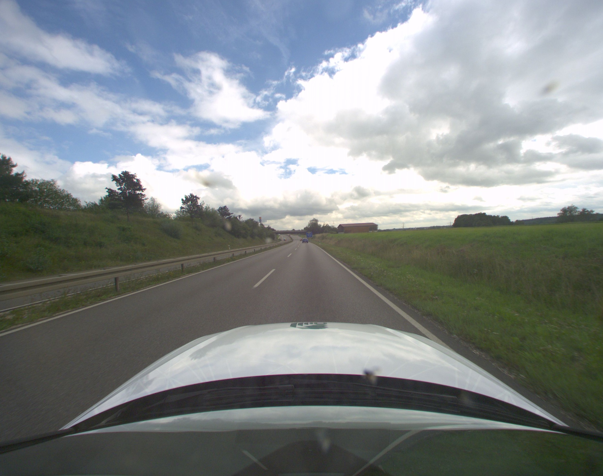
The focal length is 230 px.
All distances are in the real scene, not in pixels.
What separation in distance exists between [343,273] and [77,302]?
8.44m

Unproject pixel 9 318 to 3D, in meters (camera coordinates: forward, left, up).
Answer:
(5.17, 6.80, -1.86)

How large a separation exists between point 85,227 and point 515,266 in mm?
36393

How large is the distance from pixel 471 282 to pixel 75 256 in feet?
92.7

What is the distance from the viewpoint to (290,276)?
9162 millimetres

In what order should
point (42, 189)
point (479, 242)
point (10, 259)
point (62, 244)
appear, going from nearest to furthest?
point (479, 242)
point (10, 259)
point (62, 244)
point (42, 189)

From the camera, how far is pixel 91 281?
6372 millimetres

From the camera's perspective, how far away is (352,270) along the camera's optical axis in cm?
1042

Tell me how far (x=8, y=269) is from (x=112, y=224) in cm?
1748

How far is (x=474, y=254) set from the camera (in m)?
8.82

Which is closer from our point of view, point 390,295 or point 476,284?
point 390,295

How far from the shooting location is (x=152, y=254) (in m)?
28.4

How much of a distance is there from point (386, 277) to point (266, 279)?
442 cm

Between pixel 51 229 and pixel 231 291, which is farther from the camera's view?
pixel 51 229

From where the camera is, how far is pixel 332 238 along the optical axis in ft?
213

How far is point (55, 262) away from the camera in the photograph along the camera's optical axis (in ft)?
58.3

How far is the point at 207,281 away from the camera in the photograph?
27.9 ft

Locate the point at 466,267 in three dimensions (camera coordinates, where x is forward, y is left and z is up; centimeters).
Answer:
(861, -615, -116)

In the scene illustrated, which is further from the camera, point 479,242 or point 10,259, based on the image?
point 10,259

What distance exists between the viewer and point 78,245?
21.3 meters

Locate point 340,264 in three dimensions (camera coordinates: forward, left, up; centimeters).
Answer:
(1267, -196, -155)

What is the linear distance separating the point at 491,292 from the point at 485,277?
1.38 m

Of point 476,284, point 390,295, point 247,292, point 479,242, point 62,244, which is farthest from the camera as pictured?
point 62,244
